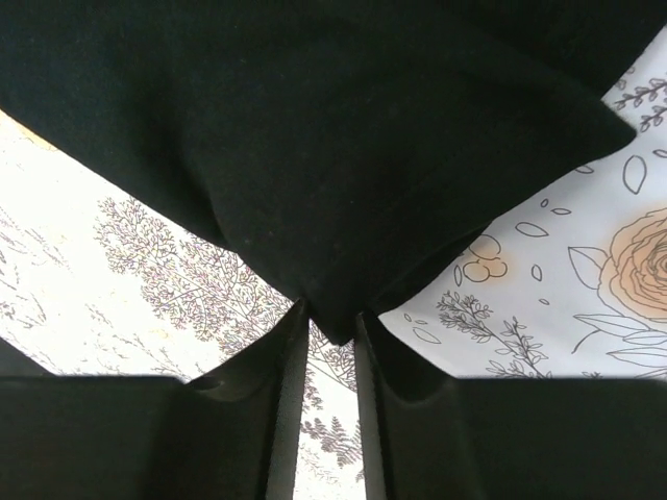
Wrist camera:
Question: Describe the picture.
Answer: A gripper's two dark fingers are at the tip of a black cloth that lies over a white surface printed with flowers and leaves.

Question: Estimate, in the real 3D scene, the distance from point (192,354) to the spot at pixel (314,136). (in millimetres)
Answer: 156 mm

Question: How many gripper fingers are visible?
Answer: There are two gripper fingers.

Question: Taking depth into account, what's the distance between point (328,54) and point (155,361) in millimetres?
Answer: 213 mm

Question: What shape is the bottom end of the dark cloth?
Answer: It narrows to a point.

